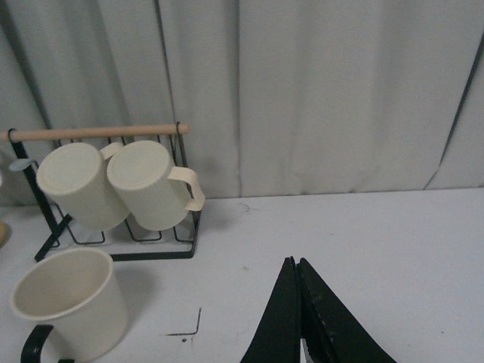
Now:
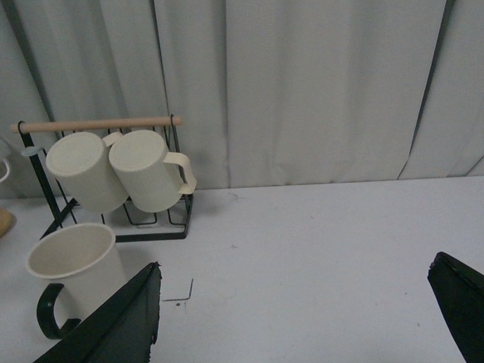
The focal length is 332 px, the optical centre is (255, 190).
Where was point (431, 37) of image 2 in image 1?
[475, 33]
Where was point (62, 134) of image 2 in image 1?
[59, 143]
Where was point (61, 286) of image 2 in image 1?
[50, 327]
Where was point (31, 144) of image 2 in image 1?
[24, 154]
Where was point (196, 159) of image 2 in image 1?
[204, 168]
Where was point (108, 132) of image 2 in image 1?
[108, 141]
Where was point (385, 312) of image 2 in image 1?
[420, 355]
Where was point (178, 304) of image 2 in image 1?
[184, 340]
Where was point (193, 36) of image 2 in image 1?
[201, 32]
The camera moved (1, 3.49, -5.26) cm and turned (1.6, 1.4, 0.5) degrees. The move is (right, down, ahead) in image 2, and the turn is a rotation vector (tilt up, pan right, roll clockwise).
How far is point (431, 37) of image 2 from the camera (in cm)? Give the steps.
In image 1: (475, 33)
Lens distortion: small
Without the rotation = (475, 33) rotated by (-1.6, -1.4, -0.5) degrees = (460, 45)
Shift in x = 460 - 431 = 29 px
Pixels from centre = 460 - 255 = 205 px
Depth = (focal length × move right - pixels from centre × move ahead) / shift = (332 × 1 - 205 × (-5.26)) / 29 = (332 - (-1078.3)) / 29 = 1410.3 / 29 = 48.6 cm
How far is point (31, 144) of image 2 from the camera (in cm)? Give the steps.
In image 1: (24, 154)
Lens distortion: small
Without the rotation = (24, 154) rotated by (-1.6, -1.4, -0.5) degrees = (12, 165)
Shift in y = 165 - 144 = 21 px
Pixels from centre = 165 - 190 = -25 px
Depth = (focal length × move down - pixels from centre × move ahead) / shift = (332 × 3.49 - (-25) × (-5.26)) / 21 = (1158.68 - 131.5) / 21 = 1027.18 / 21 = 48.9 cm
